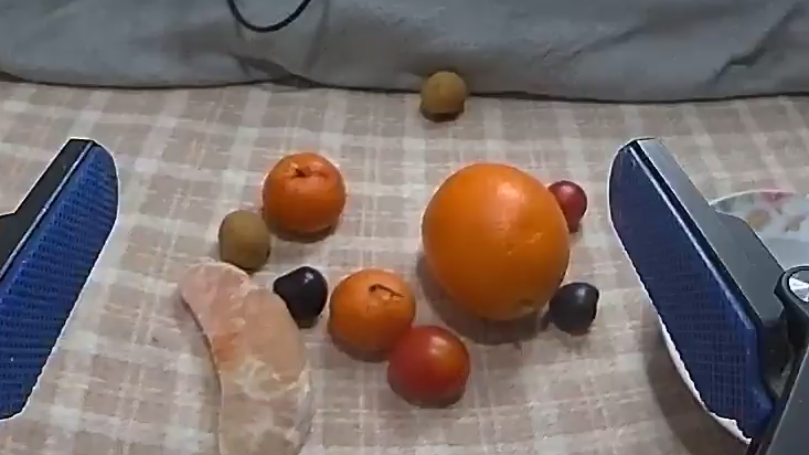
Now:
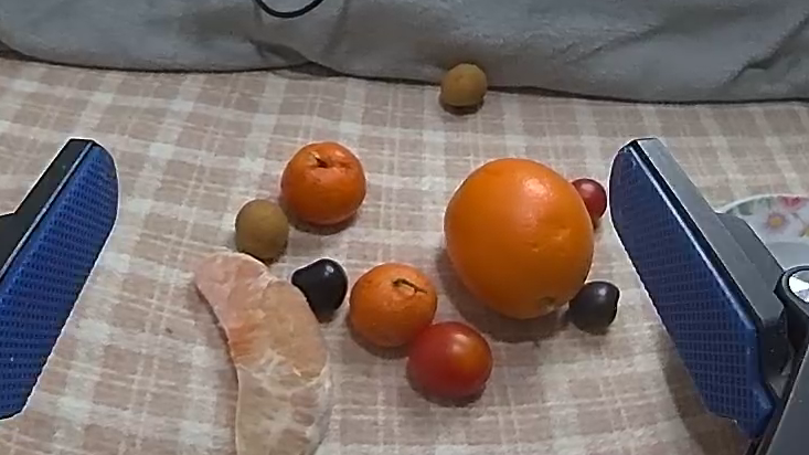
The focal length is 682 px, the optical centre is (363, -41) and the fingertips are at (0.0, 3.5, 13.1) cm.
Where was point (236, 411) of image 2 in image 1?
[220, 416]
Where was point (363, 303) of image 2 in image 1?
[342, 309]
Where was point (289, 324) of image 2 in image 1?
[269, 331]
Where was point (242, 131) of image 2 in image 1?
[225, 145]
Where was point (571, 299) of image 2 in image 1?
[549, 301]
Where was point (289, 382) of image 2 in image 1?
[269, 386]
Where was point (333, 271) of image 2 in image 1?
[313, 278]
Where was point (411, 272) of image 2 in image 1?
[389, 277]
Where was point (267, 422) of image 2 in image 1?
[249, 426]
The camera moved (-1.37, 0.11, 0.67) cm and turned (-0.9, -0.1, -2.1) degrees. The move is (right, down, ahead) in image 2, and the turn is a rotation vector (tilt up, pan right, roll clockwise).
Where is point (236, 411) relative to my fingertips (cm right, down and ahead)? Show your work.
Match in image 1: (220, 416)
Lens distortion: too large to triangulate
Depth by eye ≈ 21.0 cm
Right of the camera ≈ -4.7 cm
Down from the camera ≈ 16.8 cm
Offset = (right, down, depth) - fingertips = (-4.7, 16.8, 21.0) - (0.0, 3.5, 13.1) = (-4.7, 13.3, 7.9) cm
If I closed now, would that point be between the fingertips? no
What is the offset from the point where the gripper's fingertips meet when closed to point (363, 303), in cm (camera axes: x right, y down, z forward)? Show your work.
Match in image 1: (342, 309)
Lens distortion: too large to triangulate
Depth by eye ≈ 25.2 cm
Right of the camera ≈ 0.0 cm
Down from the camera ≈ 14.0 cm
Offset = (right, down, depth) - fingertips = (0.0, 14.0, 25.2) - (0.0, 3.5, 13.1) = (0.0, 10.5, 12.1) cm
If I closed now, would that point be between the fingertips? no
